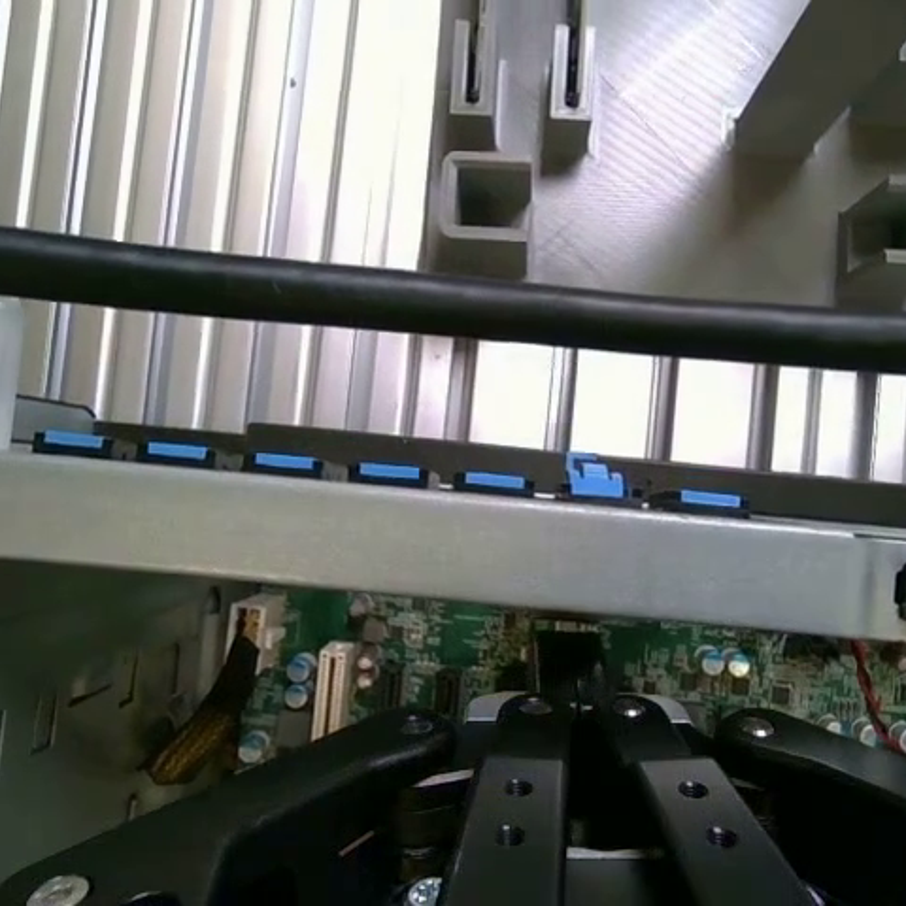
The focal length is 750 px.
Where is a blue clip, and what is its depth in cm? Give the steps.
Location: (591, 480)
Opposite edges: (569, 475), (621, 475)
Size in pixels = 621 − 569 = 52 px
Real size ≈ 1.1 cm
Distance from the camera = focal length × real size ÷ size in pixels = 750 × 1.1 ÷ 52 = 15.9 cm
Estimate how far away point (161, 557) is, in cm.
11.8
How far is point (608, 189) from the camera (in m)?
0.285
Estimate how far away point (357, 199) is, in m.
0.289
